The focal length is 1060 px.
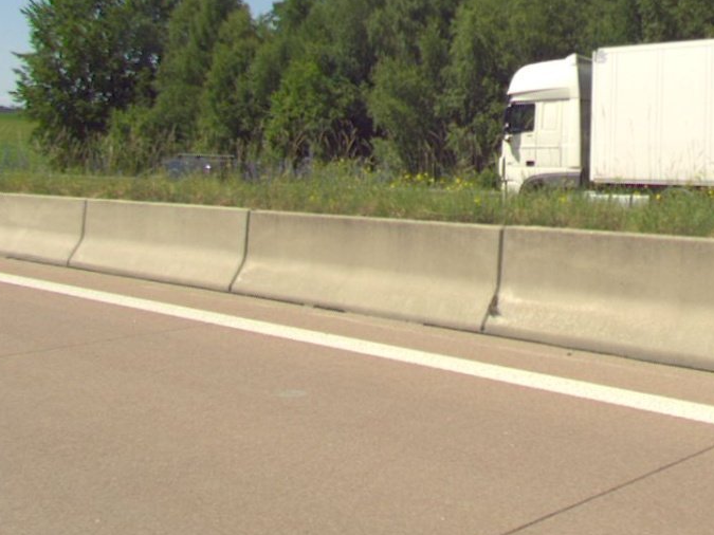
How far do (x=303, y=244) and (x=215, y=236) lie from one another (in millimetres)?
1490

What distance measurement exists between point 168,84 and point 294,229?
2813 inches

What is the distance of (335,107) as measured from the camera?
60.3 meters

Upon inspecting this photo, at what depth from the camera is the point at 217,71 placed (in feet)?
224

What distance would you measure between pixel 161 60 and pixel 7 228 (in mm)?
66598

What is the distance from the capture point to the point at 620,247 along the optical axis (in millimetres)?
7362

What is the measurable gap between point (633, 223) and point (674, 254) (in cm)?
85

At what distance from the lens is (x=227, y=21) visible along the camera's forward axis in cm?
7379

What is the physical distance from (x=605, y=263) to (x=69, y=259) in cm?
805

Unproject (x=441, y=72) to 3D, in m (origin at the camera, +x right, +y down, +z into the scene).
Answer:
(4.13, -9.28, 51.17)

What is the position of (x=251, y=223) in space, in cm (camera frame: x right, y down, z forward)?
(-102, -44, 1087)

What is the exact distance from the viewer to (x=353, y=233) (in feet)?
31.6

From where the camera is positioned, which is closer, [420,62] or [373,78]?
[420,62]

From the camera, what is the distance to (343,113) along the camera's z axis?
60.6 m

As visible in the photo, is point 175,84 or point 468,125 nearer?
point 468,125

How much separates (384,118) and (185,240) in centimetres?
4024

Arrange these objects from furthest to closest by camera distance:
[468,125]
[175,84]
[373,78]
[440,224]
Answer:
1. [175,84]
2. [373,78]
3. [468,125]
4. [440,224]

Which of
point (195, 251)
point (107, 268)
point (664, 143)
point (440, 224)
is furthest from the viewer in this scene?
point (664, 143)

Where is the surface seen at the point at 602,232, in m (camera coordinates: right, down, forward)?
(1.84, -0.24, 7.80)

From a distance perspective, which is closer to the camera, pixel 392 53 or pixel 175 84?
pixel 392 53

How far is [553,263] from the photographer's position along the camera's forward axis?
7840 millimetres

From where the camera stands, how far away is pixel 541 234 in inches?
312

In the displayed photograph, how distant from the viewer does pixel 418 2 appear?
176 feet
